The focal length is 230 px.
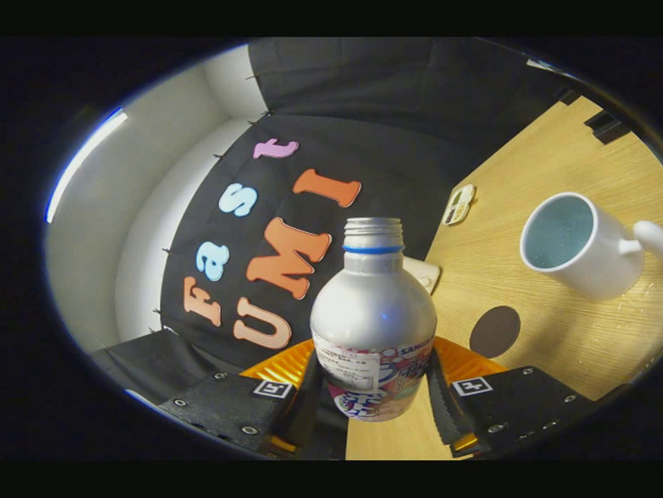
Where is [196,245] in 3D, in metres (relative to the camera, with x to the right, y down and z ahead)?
(-0.614, -0.026, 0.894)

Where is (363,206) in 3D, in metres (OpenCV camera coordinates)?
(0.107, -0.169, 0.761)

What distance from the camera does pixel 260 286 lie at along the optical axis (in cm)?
82.6

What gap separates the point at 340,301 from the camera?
94mm

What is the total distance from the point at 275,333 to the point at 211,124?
1640mm

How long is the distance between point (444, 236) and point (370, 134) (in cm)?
54.5

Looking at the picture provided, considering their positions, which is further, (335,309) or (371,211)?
(371,211)

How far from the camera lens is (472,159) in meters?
0.634

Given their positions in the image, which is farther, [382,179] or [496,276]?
[382,179]

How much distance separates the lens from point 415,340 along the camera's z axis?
0.273ft

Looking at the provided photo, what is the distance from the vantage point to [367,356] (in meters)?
0.083

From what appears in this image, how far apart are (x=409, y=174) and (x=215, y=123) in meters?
1.455

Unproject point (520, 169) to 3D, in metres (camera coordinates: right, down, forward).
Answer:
(0.278, -0.146, 0.233)

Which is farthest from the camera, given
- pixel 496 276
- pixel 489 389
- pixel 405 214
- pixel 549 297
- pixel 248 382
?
pixel 405 214

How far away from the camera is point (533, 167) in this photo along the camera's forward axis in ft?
0.645

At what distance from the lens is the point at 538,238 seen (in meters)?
0.103

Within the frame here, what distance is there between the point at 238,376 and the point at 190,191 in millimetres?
1504

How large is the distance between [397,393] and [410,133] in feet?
2.940

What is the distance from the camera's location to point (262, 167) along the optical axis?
0.846 metres

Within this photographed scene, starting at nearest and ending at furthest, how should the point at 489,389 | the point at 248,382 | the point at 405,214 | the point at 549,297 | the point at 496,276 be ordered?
the point at 489,389 → the point at 248,382 → the point at 549,297 → the point at 496,276 → the point at 405,214

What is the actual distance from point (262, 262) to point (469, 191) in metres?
0.722

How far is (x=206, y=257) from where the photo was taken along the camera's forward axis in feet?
2.877

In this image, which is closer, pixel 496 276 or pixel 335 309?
pixel 335 309
